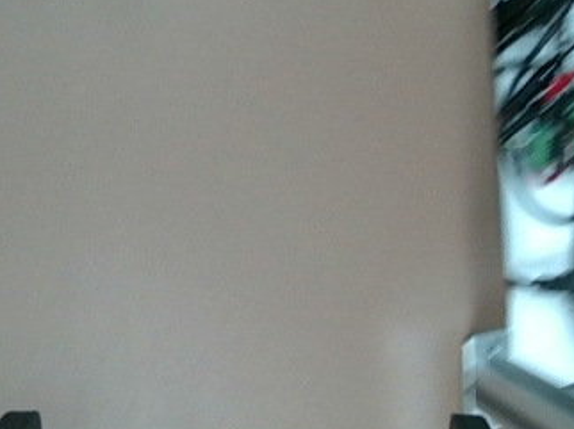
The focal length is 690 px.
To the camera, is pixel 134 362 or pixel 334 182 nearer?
pixel 134 362

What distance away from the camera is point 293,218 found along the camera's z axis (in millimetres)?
472

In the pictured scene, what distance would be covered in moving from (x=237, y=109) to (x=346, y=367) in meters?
0.200

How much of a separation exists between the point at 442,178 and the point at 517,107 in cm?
7.9

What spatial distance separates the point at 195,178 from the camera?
0.447m

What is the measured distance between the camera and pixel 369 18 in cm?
47.1

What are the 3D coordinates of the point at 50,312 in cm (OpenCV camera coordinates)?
(-14.6, 6.0, 42.8)

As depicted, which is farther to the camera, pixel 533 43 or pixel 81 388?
pixel 533 43

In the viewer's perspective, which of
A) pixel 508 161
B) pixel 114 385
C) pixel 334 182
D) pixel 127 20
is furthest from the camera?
pixel 508 161

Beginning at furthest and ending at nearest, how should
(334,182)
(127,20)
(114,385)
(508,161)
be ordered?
1. (508,161)
2. (334,182)
3. (114,385)
4. (127,20)

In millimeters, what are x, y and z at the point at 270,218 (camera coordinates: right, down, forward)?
(-11, 2, 467)

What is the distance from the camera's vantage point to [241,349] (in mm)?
472

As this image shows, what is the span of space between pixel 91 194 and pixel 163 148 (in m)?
0.053

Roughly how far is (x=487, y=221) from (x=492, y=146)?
57 millimetres

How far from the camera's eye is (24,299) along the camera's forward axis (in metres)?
0.422

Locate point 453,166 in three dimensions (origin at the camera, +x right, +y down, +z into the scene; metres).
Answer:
(0.123, -0.036, 0.508)

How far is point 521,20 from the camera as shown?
19.76 inches

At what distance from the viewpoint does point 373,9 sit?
1.546 feet

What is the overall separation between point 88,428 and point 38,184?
0.160 metres

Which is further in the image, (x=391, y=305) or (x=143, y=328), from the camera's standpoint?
(x=391, y=305)

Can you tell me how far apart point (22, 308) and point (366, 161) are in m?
0.245

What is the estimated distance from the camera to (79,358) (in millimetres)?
437

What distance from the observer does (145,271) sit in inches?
17.48
